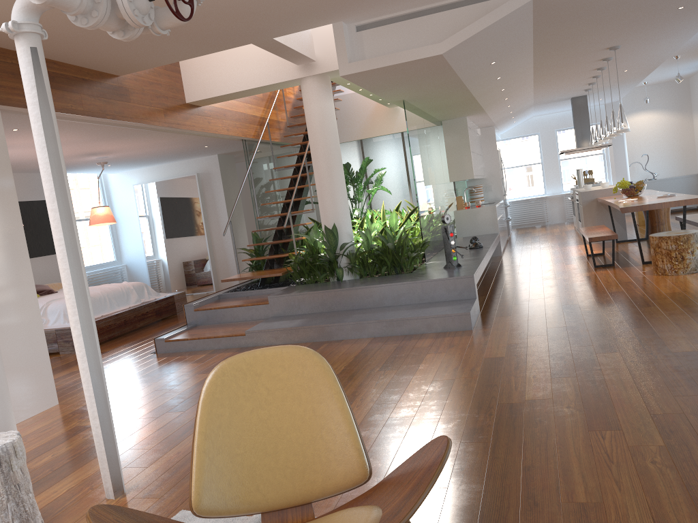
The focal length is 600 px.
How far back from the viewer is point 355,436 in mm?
1904

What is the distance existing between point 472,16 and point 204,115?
3570 millimetres

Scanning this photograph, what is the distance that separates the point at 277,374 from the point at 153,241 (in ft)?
30.9

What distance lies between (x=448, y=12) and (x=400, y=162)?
569 cm

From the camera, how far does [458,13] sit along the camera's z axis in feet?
16.2

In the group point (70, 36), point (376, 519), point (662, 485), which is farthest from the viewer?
point (70, 36)

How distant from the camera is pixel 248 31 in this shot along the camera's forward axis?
499cm

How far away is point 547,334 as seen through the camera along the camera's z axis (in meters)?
4.55

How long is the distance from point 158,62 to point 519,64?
157 inches

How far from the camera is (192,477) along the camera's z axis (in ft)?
6.01

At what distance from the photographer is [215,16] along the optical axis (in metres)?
4.51

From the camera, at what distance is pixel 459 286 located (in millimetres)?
5606

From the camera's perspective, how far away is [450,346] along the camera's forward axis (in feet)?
15.1

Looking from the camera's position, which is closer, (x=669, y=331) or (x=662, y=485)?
(x=662, y=485)

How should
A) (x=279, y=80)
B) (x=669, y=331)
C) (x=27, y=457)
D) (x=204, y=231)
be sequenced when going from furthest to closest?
1. (x=204, y=231)
2. (x=279, y=80)
3. (x=669, y=331)
4. (x=27, y=457)

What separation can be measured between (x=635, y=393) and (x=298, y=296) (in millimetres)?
3578

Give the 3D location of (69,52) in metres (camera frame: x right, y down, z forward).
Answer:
(-2.24, -1.67, 4.84)

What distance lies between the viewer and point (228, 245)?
10555 millimetres

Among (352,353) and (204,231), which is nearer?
(352,353)

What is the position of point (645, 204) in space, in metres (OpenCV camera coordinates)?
(3.20, -0.62, 6.54)

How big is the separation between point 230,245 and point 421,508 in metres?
8.65

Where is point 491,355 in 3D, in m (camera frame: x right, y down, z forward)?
(0.99, 0.65, 4.21)

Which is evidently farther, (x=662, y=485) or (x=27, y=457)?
(x=27, y=457)
